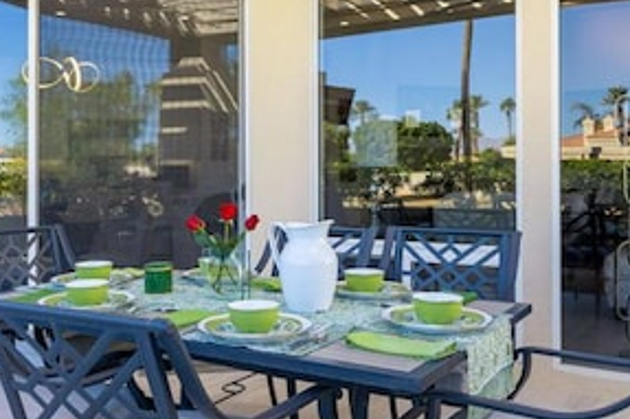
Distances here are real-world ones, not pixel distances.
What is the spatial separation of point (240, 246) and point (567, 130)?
231 centimetres

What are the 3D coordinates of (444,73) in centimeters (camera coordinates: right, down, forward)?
(82, -87, 449)

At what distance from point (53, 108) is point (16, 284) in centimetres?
161

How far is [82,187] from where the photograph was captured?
4675mm

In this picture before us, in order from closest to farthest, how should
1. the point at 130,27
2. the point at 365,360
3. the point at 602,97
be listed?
1. the point at 365,360
2. the point at 602,97
3. the point at 130,27

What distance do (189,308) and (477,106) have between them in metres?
2.66

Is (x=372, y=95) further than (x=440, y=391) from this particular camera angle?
Yes

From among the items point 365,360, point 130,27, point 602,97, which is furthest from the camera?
point 130,27

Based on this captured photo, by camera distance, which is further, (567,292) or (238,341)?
(567,292)

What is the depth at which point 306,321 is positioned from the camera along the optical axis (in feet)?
7.04

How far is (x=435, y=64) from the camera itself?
4.51 metres

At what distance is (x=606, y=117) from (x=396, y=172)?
1.32 m

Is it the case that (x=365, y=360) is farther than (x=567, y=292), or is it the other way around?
(x=567, y=292)

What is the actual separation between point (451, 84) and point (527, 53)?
504 mm

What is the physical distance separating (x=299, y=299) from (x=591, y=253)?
2438 mm

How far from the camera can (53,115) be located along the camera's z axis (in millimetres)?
4569

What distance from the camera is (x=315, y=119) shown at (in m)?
4.99

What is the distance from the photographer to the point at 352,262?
167 inches

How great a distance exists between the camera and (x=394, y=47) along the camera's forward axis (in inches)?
183

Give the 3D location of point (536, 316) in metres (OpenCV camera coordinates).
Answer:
(1.29, 0.62, 4.26)

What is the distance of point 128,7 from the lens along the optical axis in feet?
15.5

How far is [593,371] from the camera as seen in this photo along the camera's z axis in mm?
4252

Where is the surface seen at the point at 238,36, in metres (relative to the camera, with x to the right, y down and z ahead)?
(-0.54, -1.22, 4.91)
